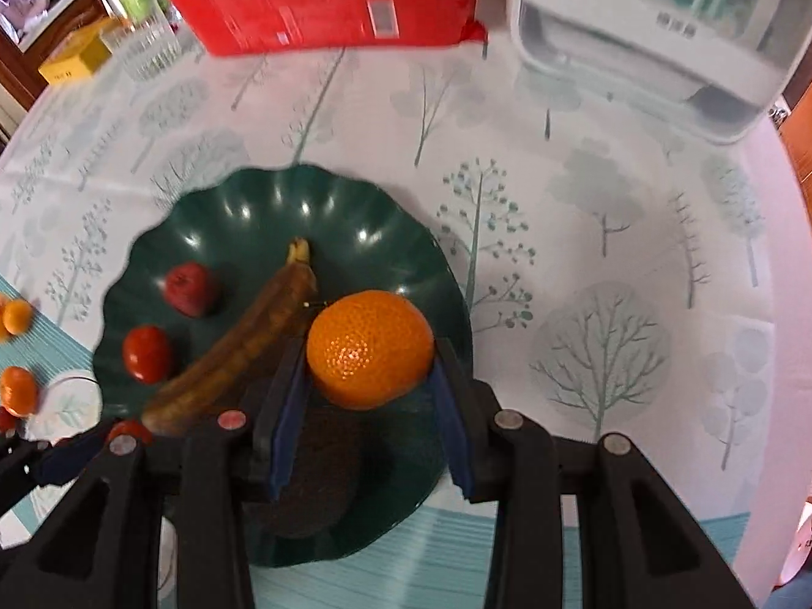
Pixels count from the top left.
Is a rightward move in the image the correct choice for getting from the banana at (x=276, y=314) to the red tomato at (x=147, y=355)? no
If a wiper moved leftward across the whole photo, which would it pass later, the red tomato at (x=147, y=355) or the orange at (x=372, y=344)? the red tomato
